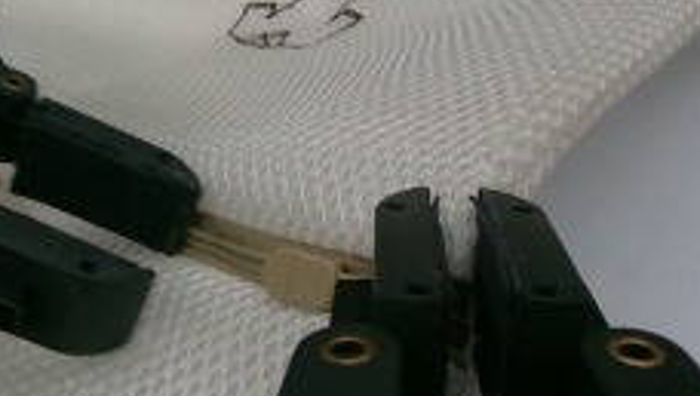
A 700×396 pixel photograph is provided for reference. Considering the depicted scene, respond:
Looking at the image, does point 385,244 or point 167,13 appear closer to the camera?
point 385,244

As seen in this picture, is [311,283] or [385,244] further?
[311,283]

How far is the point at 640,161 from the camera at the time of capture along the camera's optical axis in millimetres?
204

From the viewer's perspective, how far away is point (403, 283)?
8.1cm

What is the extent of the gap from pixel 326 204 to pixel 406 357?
5.4 cm

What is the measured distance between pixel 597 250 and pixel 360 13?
0.133 metres

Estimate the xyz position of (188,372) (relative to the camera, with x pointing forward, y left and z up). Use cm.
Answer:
(11.8, 2.8, -3.1)

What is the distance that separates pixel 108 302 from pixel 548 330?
70mm

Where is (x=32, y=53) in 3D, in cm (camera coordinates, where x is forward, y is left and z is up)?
(26.8, 12.2, 5.6)

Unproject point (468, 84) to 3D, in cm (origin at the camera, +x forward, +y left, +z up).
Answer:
(15.7, -2.8, 2.7)

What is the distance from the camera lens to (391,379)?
0.066m

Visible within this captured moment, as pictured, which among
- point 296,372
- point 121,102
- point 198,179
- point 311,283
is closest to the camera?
point 296,372

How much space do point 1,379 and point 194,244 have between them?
0.154 ft

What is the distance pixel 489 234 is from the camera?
0.091m

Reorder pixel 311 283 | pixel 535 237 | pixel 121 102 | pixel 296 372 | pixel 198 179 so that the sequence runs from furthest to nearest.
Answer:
pixel 121 102
pixel 198 179
pixel 311 283
pixel 535 237
pixel 296 372

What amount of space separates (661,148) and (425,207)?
13.8cm

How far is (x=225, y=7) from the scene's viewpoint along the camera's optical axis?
0.287 m

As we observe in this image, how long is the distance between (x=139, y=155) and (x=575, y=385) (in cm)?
10.6

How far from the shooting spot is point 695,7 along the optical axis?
17.4 centimetres

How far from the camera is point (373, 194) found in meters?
0.122

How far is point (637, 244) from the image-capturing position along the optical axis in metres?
0.184

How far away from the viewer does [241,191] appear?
145 millimetres

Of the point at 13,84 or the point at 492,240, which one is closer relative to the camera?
the point at 492,240
